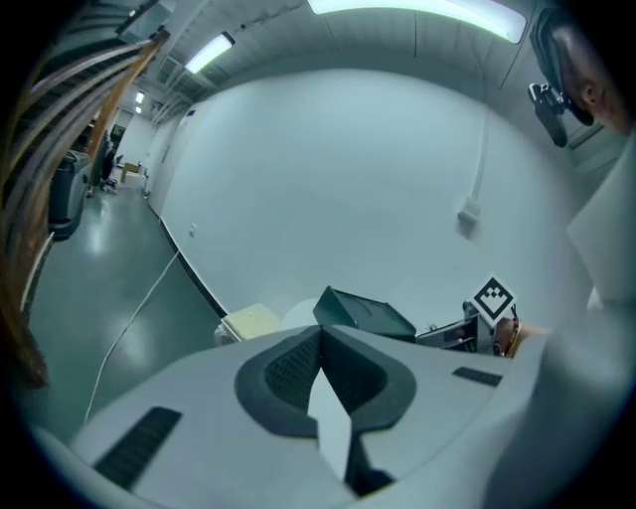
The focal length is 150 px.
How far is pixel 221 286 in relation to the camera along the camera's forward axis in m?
0.988

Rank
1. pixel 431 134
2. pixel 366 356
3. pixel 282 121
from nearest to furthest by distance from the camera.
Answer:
pixel 366 356
pixel 431 134
pixel 282 121

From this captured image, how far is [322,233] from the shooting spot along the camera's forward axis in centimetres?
72.8

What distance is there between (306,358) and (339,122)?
3.401ft

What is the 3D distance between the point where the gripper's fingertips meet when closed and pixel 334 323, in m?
0.198

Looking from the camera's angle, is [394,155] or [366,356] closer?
[366,356]

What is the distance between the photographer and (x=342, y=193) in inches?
27.43

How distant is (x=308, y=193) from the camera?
2.484ft

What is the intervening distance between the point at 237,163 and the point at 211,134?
0.860 m

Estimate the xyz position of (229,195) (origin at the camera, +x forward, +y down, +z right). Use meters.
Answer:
(0.977, -0.432, -0.665)

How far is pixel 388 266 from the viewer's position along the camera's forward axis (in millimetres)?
623

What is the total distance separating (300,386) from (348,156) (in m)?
0.858

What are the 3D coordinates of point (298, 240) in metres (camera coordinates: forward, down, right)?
(0.771, -0.069, -0.104)

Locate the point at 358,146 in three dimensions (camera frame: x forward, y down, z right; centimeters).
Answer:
(66.8, -55.4, 20.5)

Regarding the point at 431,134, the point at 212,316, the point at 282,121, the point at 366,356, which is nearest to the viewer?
the point at 366,356

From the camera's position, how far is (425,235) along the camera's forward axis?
56.9cm

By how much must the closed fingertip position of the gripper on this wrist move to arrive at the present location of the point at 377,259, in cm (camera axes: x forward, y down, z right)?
(53.0, -2.4, 25.1)

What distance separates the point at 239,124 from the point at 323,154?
3.264ft

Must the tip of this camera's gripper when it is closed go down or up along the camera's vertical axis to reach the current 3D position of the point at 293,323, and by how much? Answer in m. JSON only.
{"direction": "down", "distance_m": 0.090}

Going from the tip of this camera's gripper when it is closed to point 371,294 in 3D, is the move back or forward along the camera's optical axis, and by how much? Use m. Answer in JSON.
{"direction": "forward", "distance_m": 0.535}

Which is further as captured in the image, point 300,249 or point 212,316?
point 212,316

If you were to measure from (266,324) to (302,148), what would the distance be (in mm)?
980

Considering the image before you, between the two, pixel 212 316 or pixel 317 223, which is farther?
pixel 212 316

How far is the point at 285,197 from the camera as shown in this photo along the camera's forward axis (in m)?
0.805

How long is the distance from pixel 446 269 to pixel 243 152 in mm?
1466

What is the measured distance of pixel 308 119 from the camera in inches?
30.31

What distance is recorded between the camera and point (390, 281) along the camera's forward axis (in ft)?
2.029
